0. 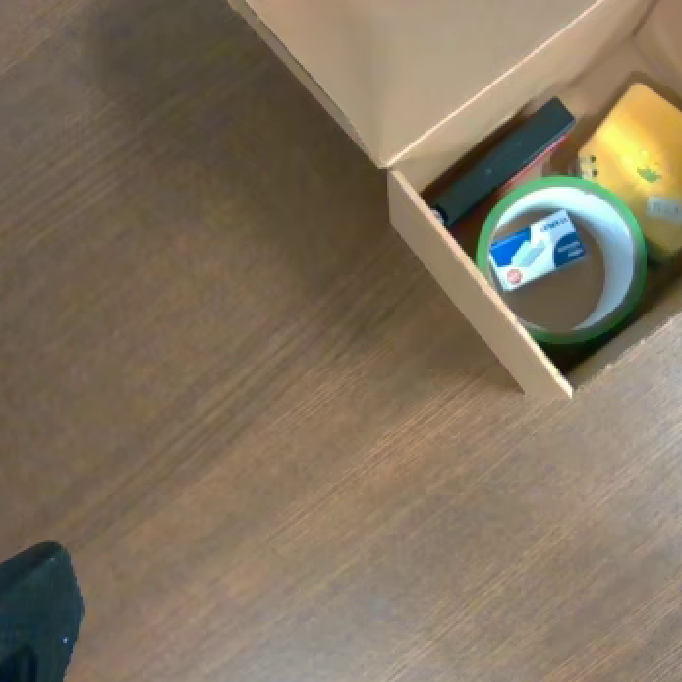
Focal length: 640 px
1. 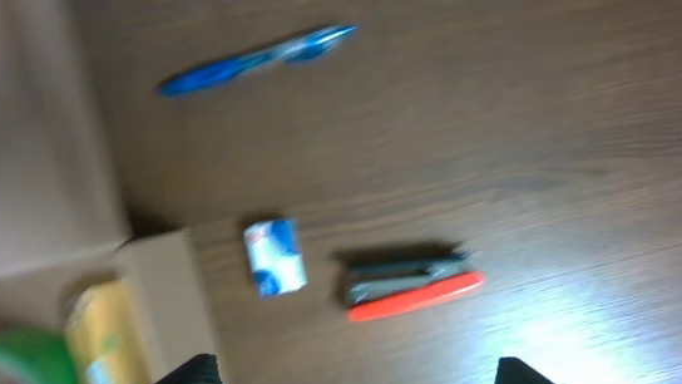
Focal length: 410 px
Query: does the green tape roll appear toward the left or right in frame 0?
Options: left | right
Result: right
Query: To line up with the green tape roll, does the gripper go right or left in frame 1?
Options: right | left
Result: left
